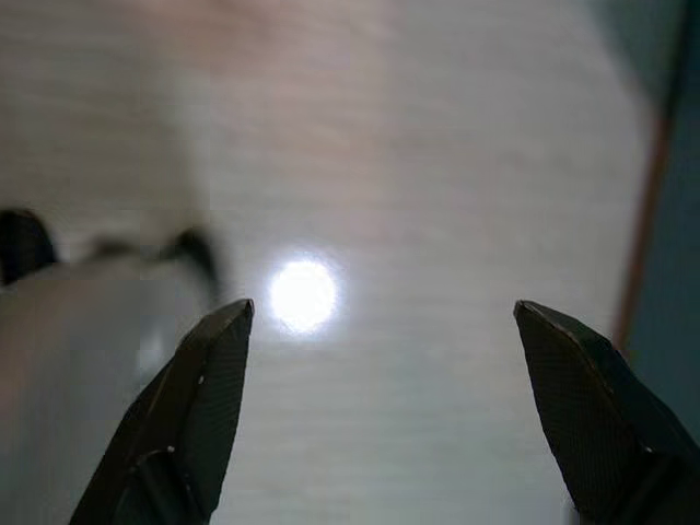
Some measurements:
[request] If I'm looking through this camera, how far away is the spot at pixel [646, 486]?
[reply] Approx. 2.7 inches
[request] From where this photo was taken, how far away is the spot at pixel [176, 421]?
[reply] Approx. 2.7 inches
[request] Quick one: depth of the spot at pixel [580, 350]?
[reply] Approx. 3.2 inches
